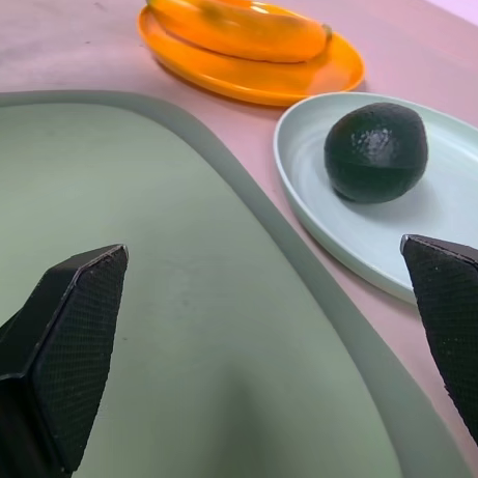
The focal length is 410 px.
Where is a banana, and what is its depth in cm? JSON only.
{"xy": [235, 26], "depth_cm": 33.6}
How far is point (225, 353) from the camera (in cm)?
16.5
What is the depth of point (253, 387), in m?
0.16
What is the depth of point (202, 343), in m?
0.17
